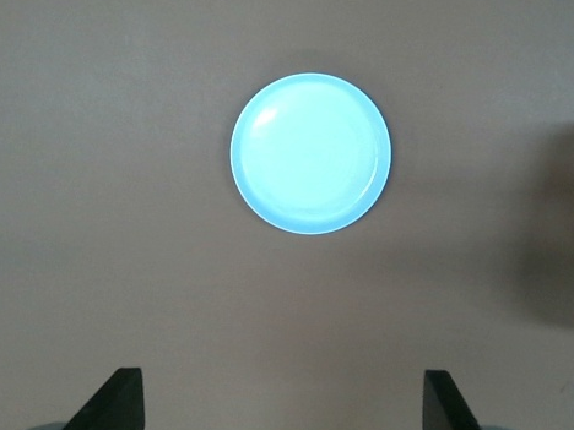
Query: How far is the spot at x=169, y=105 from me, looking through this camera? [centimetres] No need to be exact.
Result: 57 centimetres.
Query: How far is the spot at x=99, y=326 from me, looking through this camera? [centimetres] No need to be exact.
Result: 62 centimetres.
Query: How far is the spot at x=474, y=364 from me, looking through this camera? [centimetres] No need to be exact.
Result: 60 centimetres.
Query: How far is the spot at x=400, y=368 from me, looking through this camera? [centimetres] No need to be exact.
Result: 61 centimetres.
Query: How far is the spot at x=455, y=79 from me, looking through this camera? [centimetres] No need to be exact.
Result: 54 centimetres.
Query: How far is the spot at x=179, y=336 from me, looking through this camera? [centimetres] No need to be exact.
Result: 62 centimetres.
